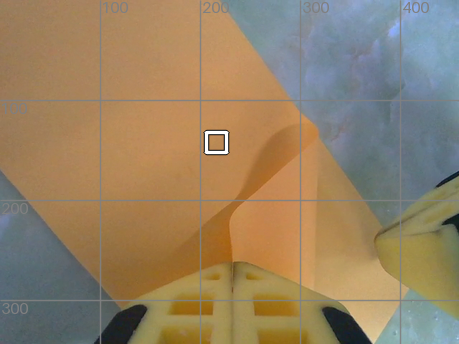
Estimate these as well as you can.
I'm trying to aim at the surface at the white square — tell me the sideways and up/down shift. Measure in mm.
left 7 millimetres / up 30 millimetres
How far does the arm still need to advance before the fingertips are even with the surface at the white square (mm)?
about 30 millimetres
